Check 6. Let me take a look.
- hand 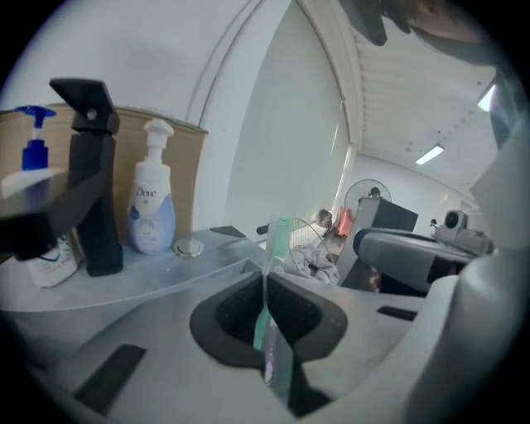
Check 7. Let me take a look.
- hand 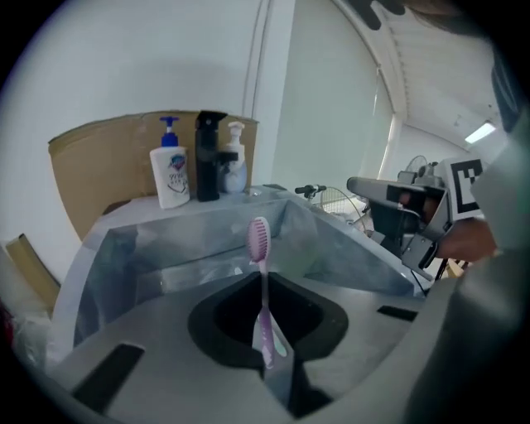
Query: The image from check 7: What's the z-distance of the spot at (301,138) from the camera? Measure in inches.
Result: 29.1 in
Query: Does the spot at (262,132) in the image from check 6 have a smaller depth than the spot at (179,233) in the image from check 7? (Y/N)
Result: N
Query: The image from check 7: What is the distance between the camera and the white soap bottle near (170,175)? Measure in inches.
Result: 7.4 in
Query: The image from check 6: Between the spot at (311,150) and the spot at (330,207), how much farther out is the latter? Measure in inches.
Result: 73.7 in
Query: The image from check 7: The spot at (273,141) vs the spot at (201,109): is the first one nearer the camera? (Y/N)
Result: N
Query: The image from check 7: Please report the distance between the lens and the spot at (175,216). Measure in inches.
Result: 8.0 in
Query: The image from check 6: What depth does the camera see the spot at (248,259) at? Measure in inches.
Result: 8.2 in
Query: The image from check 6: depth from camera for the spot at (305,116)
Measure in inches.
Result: 33.0 in
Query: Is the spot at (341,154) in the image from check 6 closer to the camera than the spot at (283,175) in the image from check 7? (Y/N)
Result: N
